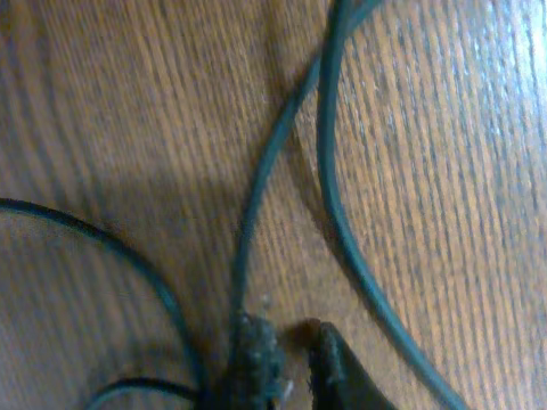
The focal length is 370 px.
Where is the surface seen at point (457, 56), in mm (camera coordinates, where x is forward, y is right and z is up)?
(81, 42, 34)

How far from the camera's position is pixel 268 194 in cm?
9.7

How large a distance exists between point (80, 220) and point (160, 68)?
50 millimetres

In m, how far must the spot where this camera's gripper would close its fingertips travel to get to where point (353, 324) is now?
0.016

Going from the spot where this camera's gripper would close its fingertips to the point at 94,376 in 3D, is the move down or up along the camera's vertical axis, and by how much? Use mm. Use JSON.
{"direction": "down", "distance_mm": 20}

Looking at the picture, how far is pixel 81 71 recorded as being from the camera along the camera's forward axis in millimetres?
104

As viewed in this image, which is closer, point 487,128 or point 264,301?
point 487,128

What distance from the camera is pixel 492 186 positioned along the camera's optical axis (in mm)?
84

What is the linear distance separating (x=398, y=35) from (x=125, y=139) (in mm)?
76

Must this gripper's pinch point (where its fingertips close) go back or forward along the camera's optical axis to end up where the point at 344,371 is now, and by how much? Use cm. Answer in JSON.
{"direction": "back", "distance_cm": 3.0}

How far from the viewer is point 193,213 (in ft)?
0.339

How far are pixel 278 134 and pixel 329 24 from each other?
2.8 centimetres

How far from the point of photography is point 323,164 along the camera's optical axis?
0.299 feet

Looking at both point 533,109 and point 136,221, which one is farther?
point 136,221

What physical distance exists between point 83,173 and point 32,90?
0.027m

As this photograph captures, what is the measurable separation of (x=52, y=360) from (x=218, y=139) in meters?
0.092

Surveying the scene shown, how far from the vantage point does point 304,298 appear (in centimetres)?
10.0

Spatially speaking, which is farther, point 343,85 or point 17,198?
point 17,198

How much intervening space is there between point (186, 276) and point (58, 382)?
62 millimetres

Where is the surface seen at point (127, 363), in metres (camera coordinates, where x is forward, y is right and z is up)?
(0.117, -0.045, -0.049)

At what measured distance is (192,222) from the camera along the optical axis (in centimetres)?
10.4

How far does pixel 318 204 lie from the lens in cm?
9.5

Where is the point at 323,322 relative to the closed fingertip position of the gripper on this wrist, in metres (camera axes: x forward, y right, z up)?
(0.002, 0.007, 0.004)

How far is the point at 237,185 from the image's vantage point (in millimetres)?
99

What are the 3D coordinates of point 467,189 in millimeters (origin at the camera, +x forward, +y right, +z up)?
(85, 46, 4)
